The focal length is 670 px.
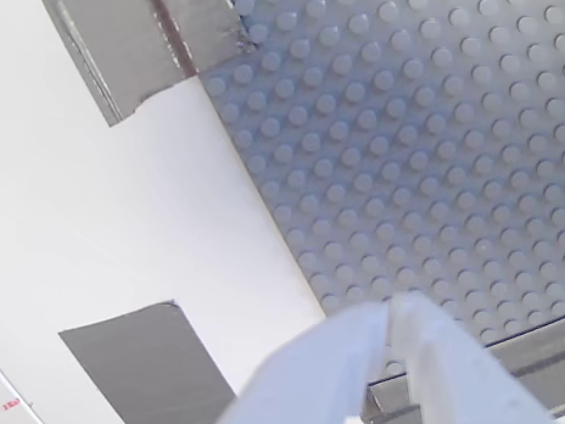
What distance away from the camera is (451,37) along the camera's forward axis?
161 millimetres

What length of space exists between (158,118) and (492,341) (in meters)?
0.124

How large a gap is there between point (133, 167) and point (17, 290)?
0.071 metres

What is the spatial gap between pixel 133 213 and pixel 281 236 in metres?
0.045

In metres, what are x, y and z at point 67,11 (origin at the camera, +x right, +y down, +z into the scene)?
(-0.062, -0.055, 0.170)

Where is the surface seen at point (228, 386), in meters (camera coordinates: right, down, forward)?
(-0.020, 0.061, 0.224)

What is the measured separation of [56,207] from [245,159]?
0.214 feet

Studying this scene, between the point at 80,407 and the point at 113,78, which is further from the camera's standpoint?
the point at 80,407

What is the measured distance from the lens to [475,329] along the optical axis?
7.90 inches

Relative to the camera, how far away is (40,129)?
0.187 metres

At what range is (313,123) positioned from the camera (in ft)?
0.576

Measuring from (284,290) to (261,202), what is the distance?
30mm

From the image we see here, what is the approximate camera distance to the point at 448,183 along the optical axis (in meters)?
0.179

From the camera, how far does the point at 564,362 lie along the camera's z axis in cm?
20.4

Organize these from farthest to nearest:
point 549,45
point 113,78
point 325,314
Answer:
point 325,314, point 113,78, point 549,45

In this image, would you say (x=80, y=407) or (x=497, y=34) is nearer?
(x=497, y=34)

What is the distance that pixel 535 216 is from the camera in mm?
180

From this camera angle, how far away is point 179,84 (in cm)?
17.7

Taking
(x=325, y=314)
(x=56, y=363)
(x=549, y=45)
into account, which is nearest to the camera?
(x=549, y=45)

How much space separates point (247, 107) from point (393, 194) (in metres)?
0.046

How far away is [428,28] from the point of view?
16.0 cm

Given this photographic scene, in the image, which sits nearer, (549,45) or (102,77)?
(549,45)

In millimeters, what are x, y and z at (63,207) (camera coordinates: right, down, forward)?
(-69, -1, 198)
